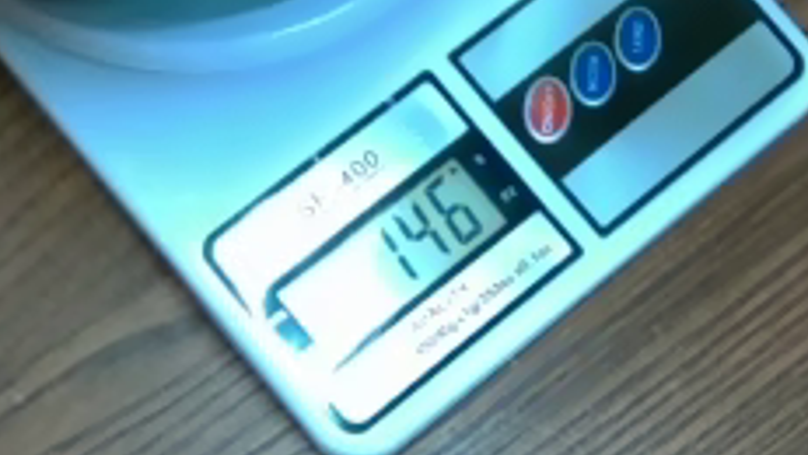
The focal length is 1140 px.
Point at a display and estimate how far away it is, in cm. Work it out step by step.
Position in the image: (428, 229)
Edge pixels: (306, 328), (479, 186)
Size in the image = √((479 − 306)² + (328 − 186)²) = 224 px
Physical size ≈ 5.1 cm
Depth = focal length × physical size ÷ size in the image = 1140 × 5.1 ÷ 224 = 26.0 cm
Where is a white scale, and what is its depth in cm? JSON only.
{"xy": [397, 152], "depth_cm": 26.0}
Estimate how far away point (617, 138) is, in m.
0.264
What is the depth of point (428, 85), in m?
0.262
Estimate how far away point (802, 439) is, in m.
0.264
